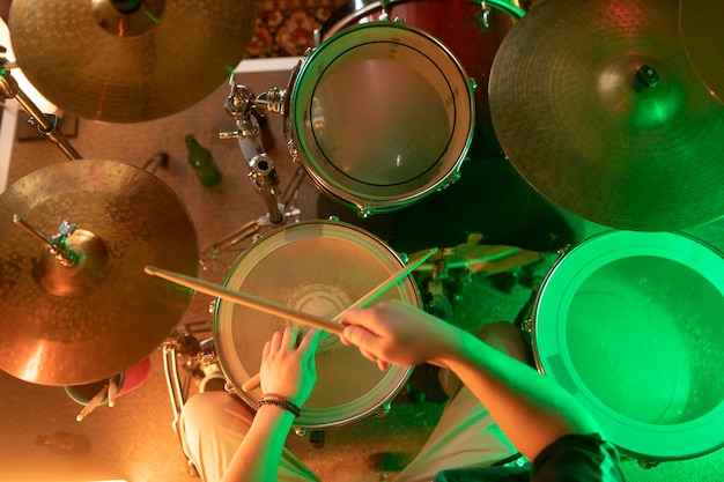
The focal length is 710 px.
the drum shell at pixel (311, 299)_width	0.38m
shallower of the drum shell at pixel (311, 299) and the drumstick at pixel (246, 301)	The drumstick
